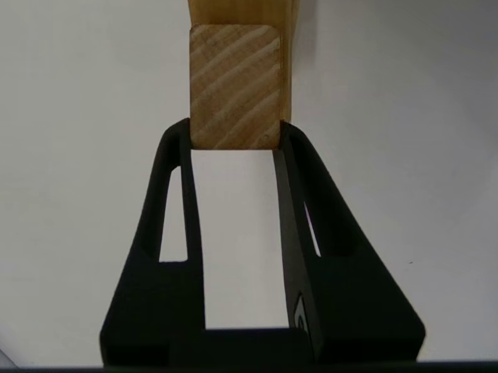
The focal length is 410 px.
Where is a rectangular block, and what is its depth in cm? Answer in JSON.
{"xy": [235, 56], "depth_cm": 10.3}
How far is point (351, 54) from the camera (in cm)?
16.2
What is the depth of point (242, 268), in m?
0.284
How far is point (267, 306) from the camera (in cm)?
31.0
